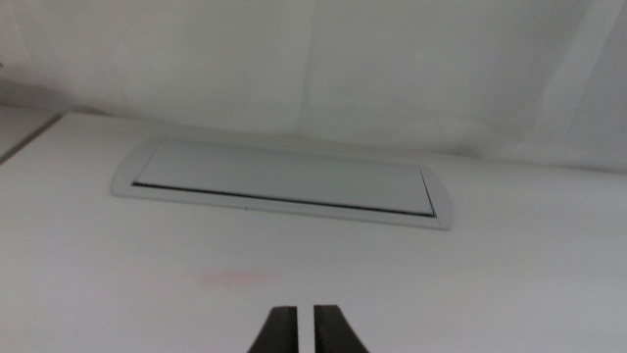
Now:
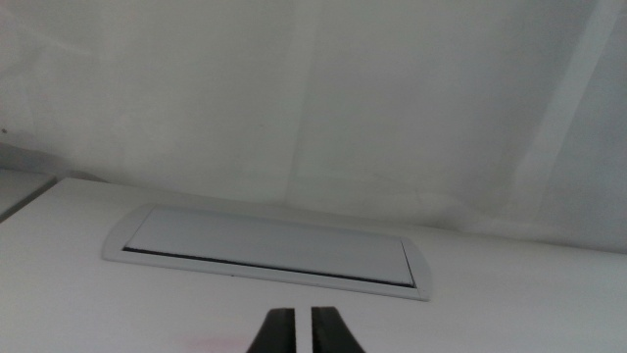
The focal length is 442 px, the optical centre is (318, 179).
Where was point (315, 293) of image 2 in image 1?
[331, 226]
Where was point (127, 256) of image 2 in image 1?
[137, 191]
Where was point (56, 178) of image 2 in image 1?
[59, 114]
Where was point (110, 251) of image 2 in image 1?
[119, 187]
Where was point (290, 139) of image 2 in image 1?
[300, 64]
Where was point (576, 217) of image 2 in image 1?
[607, 139]
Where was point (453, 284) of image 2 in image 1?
[474, 213]
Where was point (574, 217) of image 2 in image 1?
[605, 139]
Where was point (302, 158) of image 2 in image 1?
[314, 84]
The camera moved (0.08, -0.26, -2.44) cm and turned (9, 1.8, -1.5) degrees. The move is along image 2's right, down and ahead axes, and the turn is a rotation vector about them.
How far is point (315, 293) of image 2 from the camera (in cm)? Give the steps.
Same point in image 1: (331, 226)
Lens distortion: small
Corrected for the turn = (331, 226) rotated by (-9, -1.8, 1.5) degrees = (315, 298)
Parallax in y = 298 - 293 = 5 px, too small to triangulate
Estimated depth ≈ 41.6 cm
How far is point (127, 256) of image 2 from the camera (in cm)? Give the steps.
Same point in image 1: (137, 191)
Lens distortion: small
Corrected for the turn = (137, 191) rotated by (-9, -1.8, 1.5) degrees = (116, 257)
Parallax in x = 116 - 127 = -11 px
Pixels from centre = 116 - 318 = -202 px
Depth = (focal length * move right - pixels from centre * move ahead) / parallax = (442 * 0.08 - (-202) * (-2.44)) / (-11) = (35.36 - 492.88) / (-11) = -457.52 / (-11) = 41.6 cm
